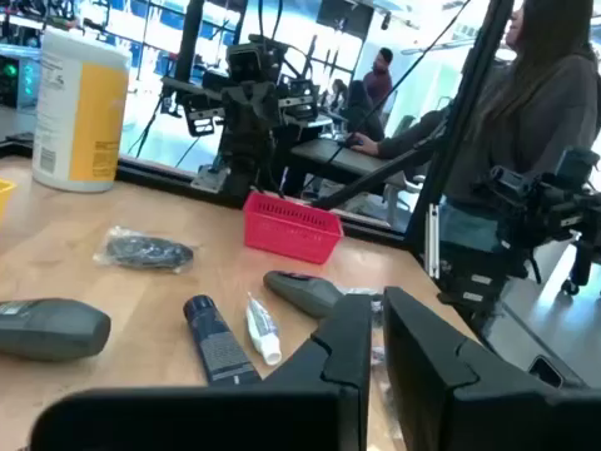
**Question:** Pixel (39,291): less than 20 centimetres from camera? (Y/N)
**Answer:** N.

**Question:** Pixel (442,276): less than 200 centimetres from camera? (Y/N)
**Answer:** Y.

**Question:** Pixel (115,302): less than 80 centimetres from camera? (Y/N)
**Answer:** Y.

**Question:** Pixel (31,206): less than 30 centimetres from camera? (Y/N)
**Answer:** N.

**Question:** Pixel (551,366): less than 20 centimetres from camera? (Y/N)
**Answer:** N.

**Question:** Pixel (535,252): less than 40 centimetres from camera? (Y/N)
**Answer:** N.

